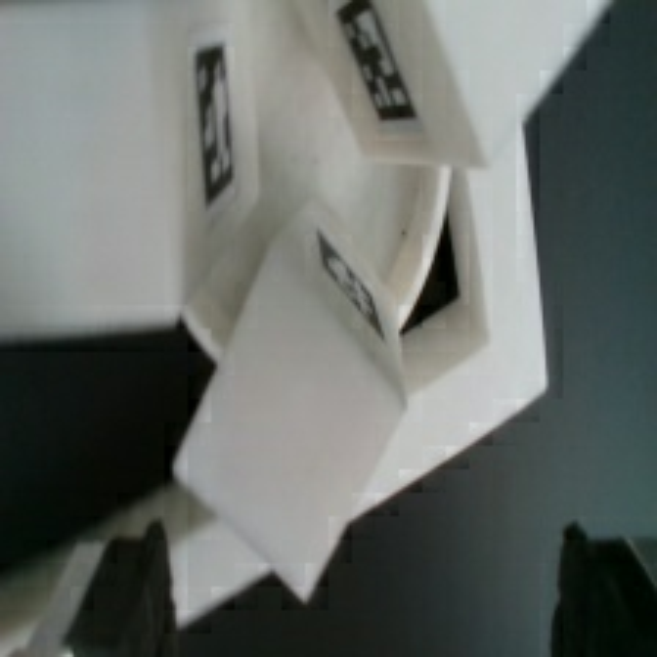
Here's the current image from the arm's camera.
Prompt: Measure the spot at (324, 151) to the tagged leg at (309, 368), straight line.
Response: around 7.5 cm

Prompt: Measure the spot at (197, 473) to the seat at (470, 353), straight line.
Response: around 10.5 cm

Prompt: Measure the spot at (456, 327) to the spot at (555, 388), straight line.
Response: around 7.1 cm

Prompt: Measure the spot at (464, 467) to the spot at (274, 171), straight line.
Response: around 11.7 cm

Prompt: How far from the camera would you say the seat at (470, 353) is?
Response: around 16.9 cm

Prompt: Tell me how far into the scene the spot at (382, 200) sits, measured from the camera.
Response: around 16.9 cm

